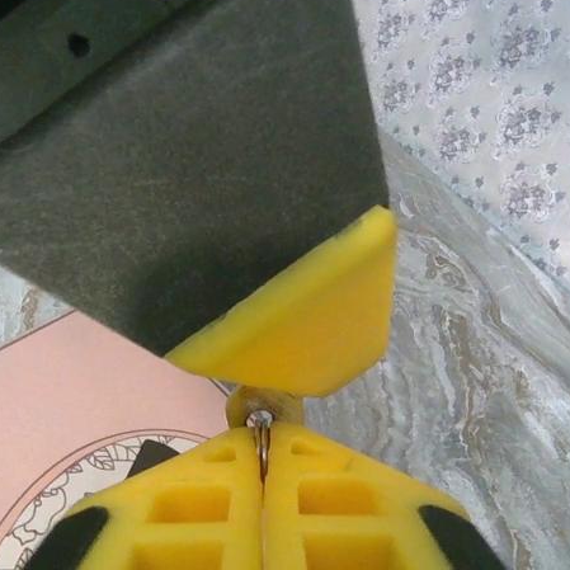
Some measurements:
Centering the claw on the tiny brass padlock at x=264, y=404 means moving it 0.0cm right and 0.9cm up.
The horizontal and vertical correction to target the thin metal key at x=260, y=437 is 0.1cm left and 0.9cm up.
